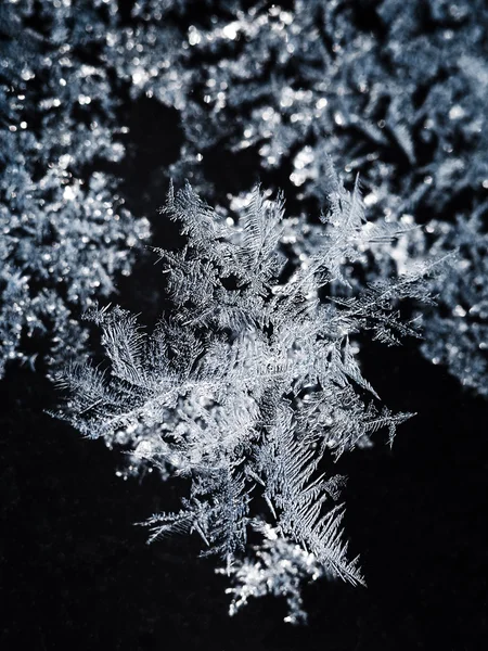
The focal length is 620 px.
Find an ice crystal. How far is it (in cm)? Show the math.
Pixel: (246, 384)
Endpoints: (236, 605), (256, 189)
Apparent size = sqrt((256 - 236)^2 + (605 - 189)^2) = 416 px
True size ≈ 2.0 cm
Distance = focal length * true size / apparent size = 620 * 2.0 / 416 = 3.0 cm
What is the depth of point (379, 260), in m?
0.034
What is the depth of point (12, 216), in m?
0.035
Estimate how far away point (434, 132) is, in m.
0.032
